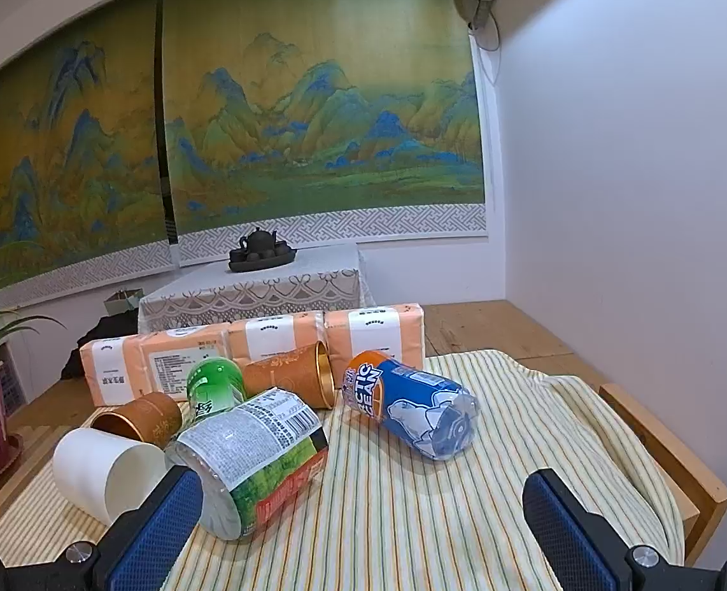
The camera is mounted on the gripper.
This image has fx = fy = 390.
Input: which is deeper the point at 246,455 or the point at 323,276
Answer in a sentence.
Output: Of the point at 246,455 and the point at 323,276, the camera is farther from the point at 323,276.
Input: distance camera the point at 357,263
Report lengths in m. Answer in a sentence.
Output: The image puts the point at 357,263 at a depth of 1.23 meters.
Input: Give the depth of the point at 666,195 relative to the camera. Report lengths in m. Answer in a sentence.
Output: Measured from the camera, the point at 666,195 is 0.71 meters away.
Input: What depth does the camera see the point at 367,210 at? Report lengths in m. Answer in a sentence.
Output: From the lens, the point at 367,210 is about 1.77 meters away.
